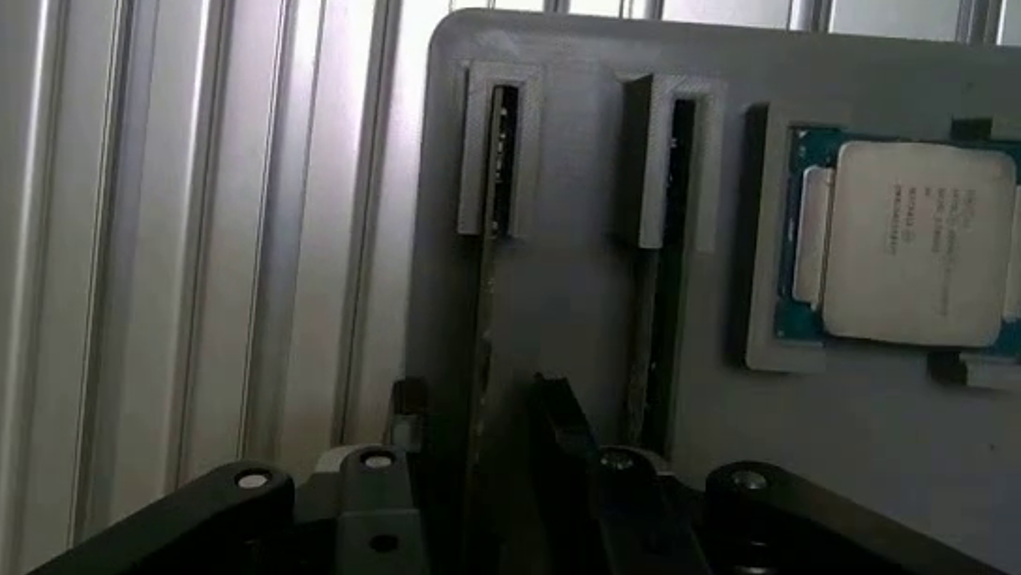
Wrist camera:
- is the processor chip over 0.02 m wide
[A] Yes
[B] No
- A
- Could you estimate how far the processor chip is from the camera?
[A] 0.449 m
[B] 0.152 m
[C] 0.261 m
- B
